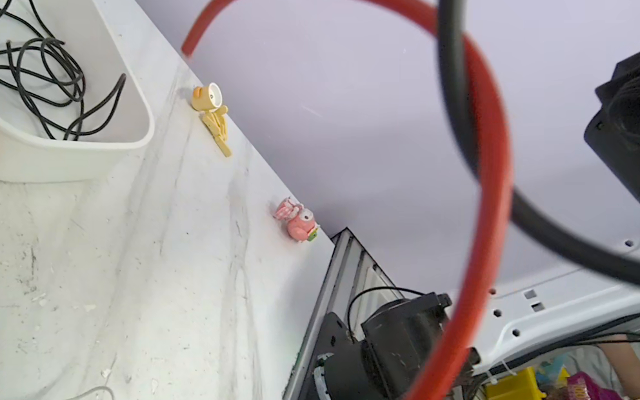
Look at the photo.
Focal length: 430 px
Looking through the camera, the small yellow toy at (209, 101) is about 22.2 inches away.
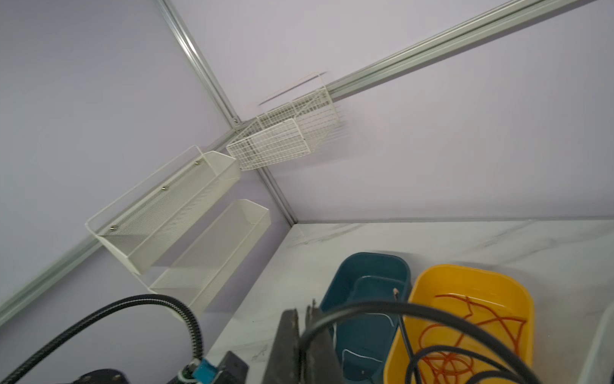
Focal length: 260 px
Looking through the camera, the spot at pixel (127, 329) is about 24.0 inches away.
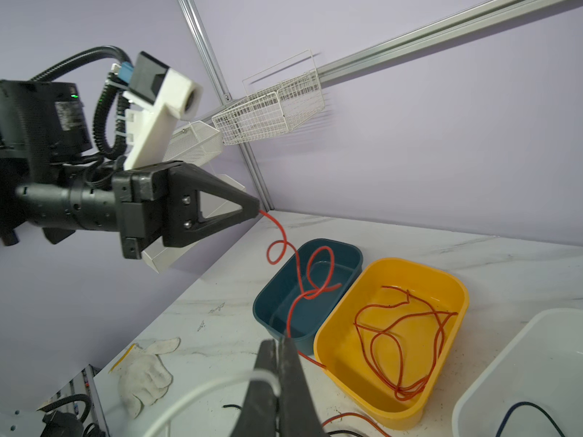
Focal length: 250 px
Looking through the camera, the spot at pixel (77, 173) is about 7.7 inches away.
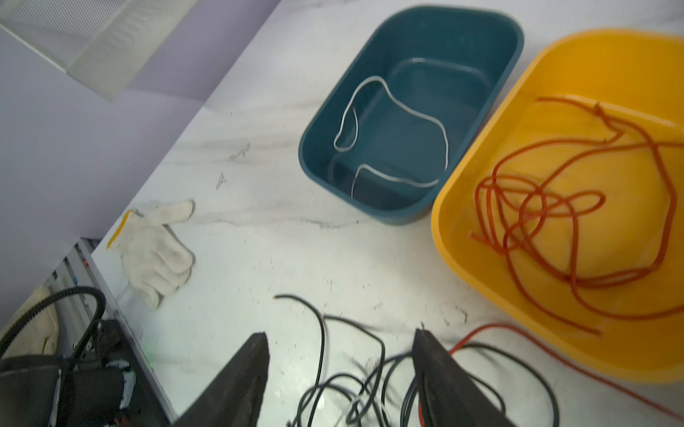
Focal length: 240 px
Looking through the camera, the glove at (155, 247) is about 14.6 inches away.
